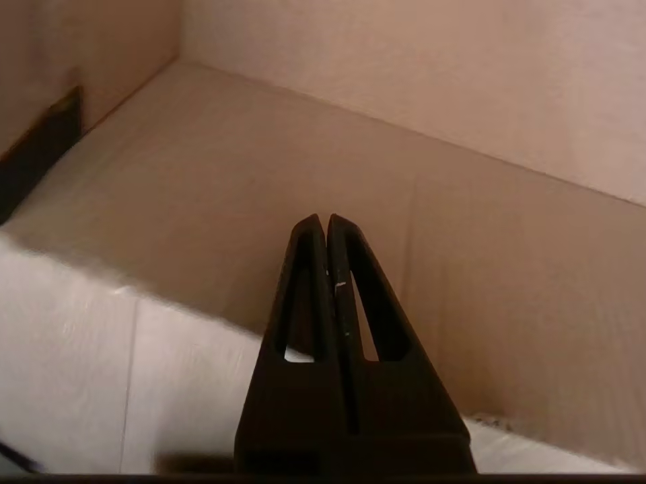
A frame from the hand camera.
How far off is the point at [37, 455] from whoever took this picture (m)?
Maybe 0.644 m.
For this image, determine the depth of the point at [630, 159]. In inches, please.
Around 7.9 in.
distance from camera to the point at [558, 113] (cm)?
Depth: 18.7 cm.
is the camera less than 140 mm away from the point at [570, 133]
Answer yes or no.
No
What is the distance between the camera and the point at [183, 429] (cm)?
Roughly 45.3 cm.
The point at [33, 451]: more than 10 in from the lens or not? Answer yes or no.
Yes
